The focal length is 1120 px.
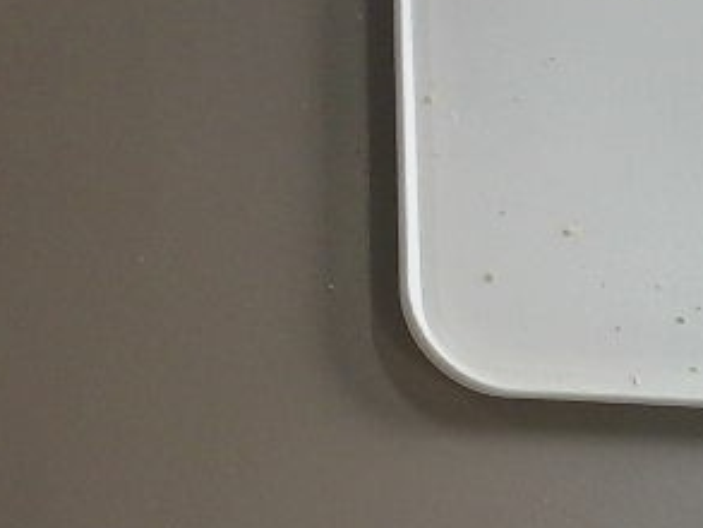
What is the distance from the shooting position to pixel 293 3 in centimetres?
38.8

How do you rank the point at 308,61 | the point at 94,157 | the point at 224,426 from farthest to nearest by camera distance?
the point at 308,61 → the point at 94,157 → the point at 224,426

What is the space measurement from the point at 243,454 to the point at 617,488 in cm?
12.0

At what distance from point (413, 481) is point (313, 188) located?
0.10 meters

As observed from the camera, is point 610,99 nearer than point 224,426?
No

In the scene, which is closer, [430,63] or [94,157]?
[94,157]

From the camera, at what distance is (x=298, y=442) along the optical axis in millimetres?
328

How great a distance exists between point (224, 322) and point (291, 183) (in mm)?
53

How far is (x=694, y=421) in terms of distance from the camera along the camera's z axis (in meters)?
0.36

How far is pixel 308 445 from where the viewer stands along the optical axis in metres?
0.33

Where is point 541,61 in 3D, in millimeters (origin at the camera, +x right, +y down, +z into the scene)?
(68, -72, 405)

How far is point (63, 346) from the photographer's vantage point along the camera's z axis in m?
0.32

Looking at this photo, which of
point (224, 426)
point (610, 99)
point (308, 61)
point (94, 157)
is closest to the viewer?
point (224, 426)

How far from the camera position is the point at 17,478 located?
305 millimetres

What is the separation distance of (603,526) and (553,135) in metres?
0.14

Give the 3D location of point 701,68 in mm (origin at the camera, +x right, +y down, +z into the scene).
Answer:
(133, -74, 423)

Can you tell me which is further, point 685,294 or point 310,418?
point 685,294

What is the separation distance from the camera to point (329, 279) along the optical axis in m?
0.35

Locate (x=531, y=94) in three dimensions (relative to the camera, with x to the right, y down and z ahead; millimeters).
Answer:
(64, -59, 398)

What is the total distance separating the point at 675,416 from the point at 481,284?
7.9cm

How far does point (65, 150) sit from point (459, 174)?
4.93 inches

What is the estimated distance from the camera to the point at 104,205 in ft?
1.12

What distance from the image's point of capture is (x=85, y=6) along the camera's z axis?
0.37m
